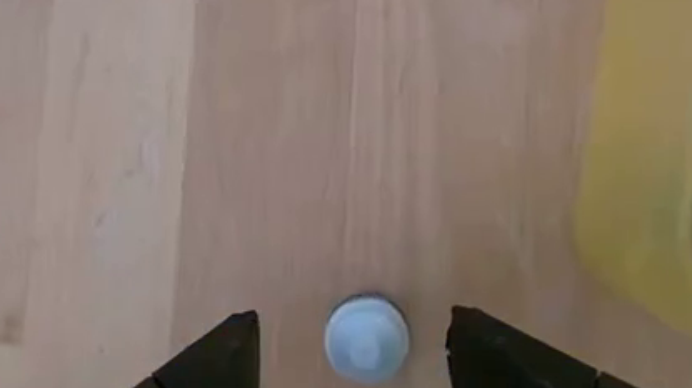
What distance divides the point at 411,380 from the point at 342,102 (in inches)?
3.12

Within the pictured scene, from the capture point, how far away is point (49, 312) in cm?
15.3

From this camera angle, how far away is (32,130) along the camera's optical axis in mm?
162

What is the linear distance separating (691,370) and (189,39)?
0.164 meters

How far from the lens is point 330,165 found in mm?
154

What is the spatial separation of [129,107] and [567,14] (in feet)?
0.420

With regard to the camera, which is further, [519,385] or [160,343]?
[160,343]

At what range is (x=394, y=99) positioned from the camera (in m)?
0.156

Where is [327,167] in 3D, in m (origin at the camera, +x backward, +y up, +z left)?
(-0.154, 0.007, 0.006)

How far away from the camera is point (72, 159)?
0.159 metres

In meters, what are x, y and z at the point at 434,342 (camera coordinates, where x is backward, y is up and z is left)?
(-0.145, -0.040, -0.023)

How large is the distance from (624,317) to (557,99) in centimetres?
6.0

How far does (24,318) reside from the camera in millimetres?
153

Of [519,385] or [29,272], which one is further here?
[29,272]

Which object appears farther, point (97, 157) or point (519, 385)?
point (97, 157)

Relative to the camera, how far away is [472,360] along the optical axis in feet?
0.303

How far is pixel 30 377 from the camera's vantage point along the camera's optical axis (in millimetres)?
150

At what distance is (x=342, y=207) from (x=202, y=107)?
0.169 feet

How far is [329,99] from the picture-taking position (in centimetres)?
15.7

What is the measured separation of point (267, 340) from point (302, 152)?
0.054 m

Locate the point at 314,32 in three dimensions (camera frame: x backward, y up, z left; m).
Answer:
(-0.160, 0.047, 0.010)
